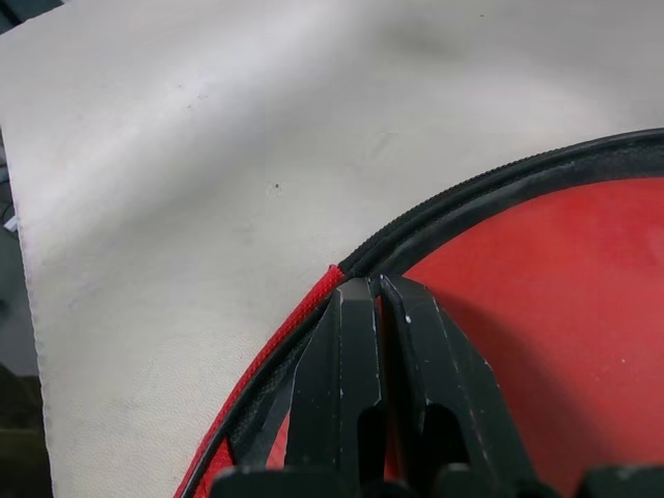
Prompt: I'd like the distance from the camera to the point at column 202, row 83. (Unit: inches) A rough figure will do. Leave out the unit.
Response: 10

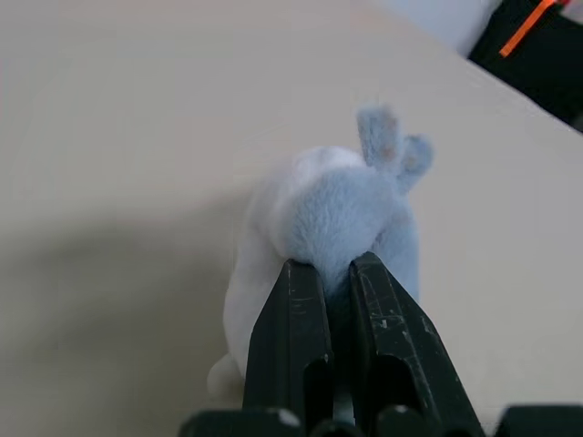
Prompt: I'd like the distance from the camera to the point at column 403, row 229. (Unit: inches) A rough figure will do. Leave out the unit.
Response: 4

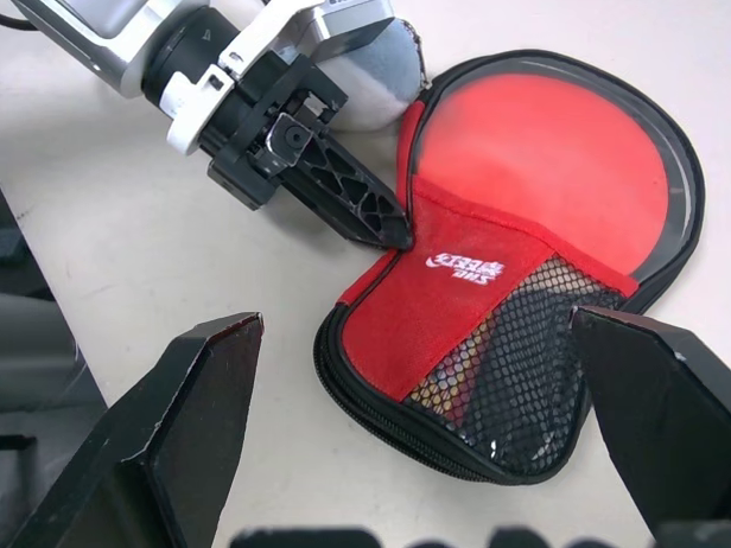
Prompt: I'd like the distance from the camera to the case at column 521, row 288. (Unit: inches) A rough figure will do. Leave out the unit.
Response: 8

